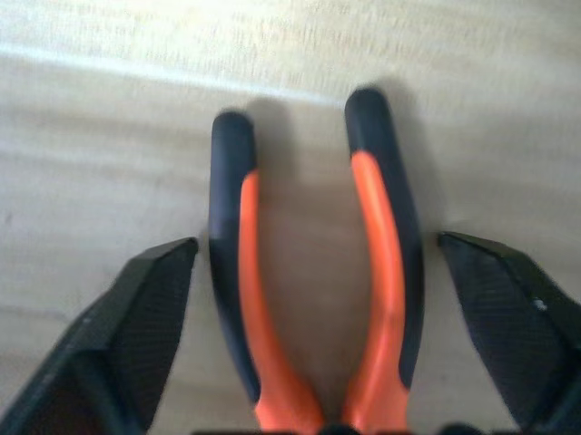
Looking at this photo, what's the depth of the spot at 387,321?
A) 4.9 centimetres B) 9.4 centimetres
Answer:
B
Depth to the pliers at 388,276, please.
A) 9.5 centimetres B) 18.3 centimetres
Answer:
A
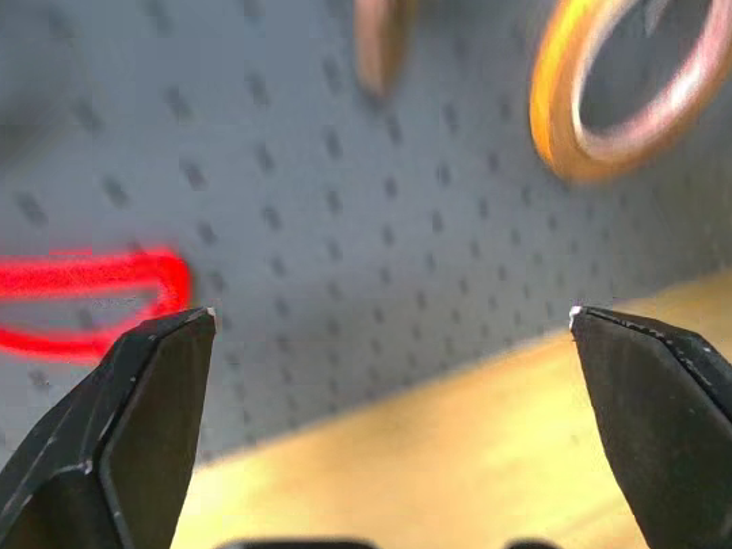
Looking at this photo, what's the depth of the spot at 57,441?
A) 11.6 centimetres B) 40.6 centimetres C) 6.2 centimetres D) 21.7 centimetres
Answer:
C
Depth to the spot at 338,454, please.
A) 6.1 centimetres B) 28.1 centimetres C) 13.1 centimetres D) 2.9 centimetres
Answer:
B
